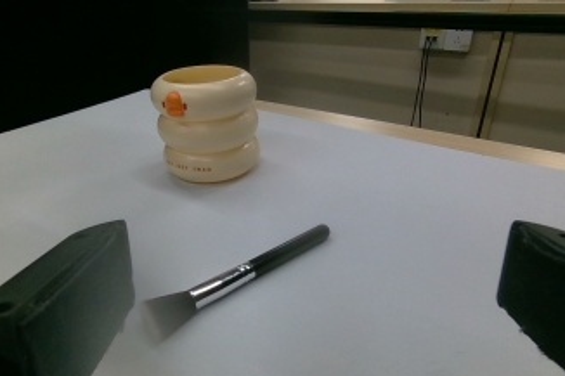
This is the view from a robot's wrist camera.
Looking at this photo, what's the depth of the cup at [207, 123]?
[A] 0.17 metres
[B] 0.69 metres
[C] 0.35 metres
[D] 0.09 metres
C
Find the true width of the cup at [207, 123].
[A] 0.10 metres
[B] 0.07 metres
A
